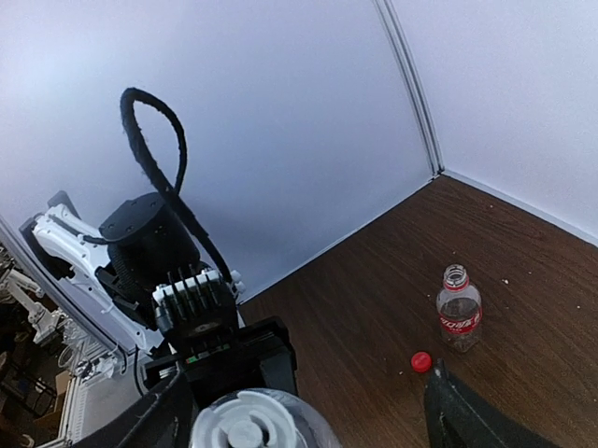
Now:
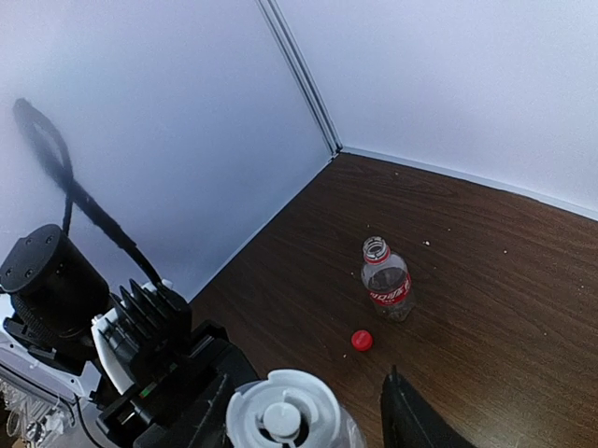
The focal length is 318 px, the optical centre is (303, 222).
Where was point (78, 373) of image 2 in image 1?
[153, 328]
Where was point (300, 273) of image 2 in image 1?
[379, 284]
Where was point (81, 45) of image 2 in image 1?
[204, 30]
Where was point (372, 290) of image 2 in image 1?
[443, 316]
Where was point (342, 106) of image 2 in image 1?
[450, 129]
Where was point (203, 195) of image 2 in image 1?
[302, 190]
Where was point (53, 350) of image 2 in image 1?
[136, 303]
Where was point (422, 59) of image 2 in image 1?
[533, 95]
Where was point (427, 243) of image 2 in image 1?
[506, 281]
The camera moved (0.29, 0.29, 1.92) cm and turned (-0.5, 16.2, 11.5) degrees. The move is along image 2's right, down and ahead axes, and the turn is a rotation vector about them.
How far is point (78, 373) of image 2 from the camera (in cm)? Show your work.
Match in image 1: (153, 328)
Lens distortion: too large to triangulate
Depth by eye: about 20.0 cm
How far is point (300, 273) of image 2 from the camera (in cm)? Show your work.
Match in image 1: (379, 284)
Lens distortion: small
With the camera's turn undone = (379, 284) rotated by (0.5, -16.2, -11.5) degrees = (298, 272)
Parallax in x = 298 - 300 = -2 px, too small to triangulate
Depth by eye: about 59.7 cm
